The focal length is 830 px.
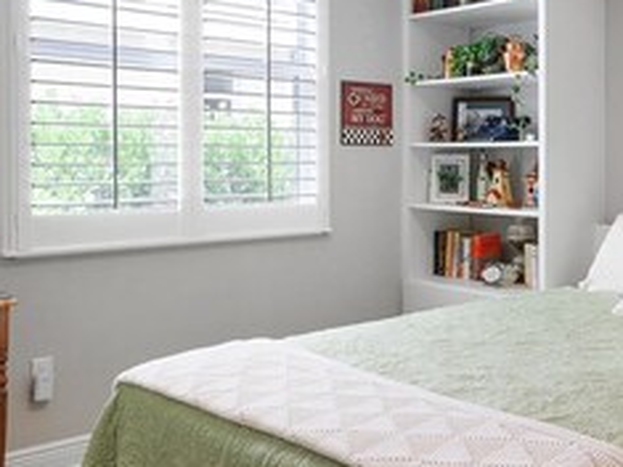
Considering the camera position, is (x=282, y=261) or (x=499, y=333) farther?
(x=282, y=261)

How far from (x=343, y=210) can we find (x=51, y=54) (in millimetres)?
1469

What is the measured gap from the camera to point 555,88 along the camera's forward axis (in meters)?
3.54

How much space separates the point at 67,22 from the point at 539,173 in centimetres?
199

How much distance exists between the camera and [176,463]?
2.10 metres

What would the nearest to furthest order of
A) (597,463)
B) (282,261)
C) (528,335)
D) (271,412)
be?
(597,463) < (271,412) < (528,335) < (282,261)

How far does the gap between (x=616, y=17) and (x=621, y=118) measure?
0.48 meters

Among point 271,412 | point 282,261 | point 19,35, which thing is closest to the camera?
point 271,412

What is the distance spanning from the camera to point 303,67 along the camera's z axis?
399cm

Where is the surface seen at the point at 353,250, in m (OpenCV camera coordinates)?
(0.23, 0.08, 4.22)

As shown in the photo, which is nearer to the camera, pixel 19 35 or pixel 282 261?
pixel 19 35

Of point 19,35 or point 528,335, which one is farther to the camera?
point 19,35

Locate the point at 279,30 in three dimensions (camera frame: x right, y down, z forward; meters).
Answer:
(-0.13, -0.94, 3.90)

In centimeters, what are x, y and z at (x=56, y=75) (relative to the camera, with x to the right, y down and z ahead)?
(-92, -60, 340)

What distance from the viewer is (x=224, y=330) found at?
3.87 meters

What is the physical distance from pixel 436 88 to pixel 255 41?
3.47 feet

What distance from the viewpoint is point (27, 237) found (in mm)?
3406

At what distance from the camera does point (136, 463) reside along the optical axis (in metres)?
2.24

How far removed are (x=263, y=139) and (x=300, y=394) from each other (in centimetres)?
208

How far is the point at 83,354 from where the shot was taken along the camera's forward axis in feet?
11.7

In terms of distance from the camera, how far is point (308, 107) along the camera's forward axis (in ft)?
13.2

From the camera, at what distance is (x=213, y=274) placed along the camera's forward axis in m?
3.82

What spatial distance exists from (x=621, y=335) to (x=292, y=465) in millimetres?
1222
